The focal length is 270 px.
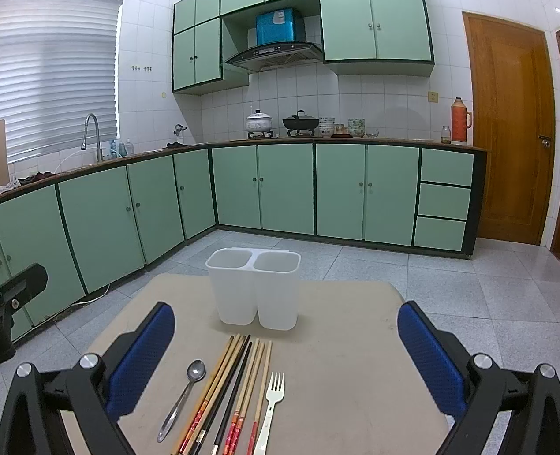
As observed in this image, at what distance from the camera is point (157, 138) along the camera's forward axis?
225.8 centimetres

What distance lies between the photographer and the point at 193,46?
2.026 metres

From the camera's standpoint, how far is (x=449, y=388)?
0.063 m

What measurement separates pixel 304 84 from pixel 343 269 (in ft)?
5.384

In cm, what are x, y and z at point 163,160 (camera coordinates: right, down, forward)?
(-82.9, -47.4, 175.9)

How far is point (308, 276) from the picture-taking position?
1599mm

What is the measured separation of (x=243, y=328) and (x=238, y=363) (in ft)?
0.279

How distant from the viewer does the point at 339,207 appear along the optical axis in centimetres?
189.6

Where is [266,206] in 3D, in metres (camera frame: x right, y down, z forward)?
(-0.107, -0.171, 2.160)

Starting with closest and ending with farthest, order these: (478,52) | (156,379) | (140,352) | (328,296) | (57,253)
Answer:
(140,352) → (156,379) → (328,296) → (57,253) → (478,52)

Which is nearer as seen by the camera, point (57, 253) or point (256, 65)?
point (57, 253)

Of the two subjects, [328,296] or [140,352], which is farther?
[328,296]

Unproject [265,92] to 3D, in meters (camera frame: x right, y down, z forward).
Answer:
(-0.147, -1.289, 2.368)

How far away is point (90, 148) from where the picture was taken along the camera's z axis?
1.653m

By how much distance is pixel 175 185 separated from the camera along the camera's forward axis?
1906 mm

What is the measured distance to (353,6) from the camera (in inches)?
54.99

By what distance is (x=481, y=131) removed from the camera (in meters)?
1.655

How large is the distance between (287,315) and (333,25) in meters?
1.958

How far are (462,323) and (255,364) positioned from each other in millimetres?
1162

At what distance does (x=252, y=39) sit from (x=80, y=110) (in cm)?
172.8

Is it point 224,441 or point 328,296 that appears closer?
point 224,441

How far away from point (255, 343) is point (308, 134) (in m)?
1.931

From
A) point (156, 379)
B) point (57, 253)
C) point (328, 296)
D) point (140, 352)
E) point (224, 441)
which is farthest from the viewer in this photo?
point (57, 253)
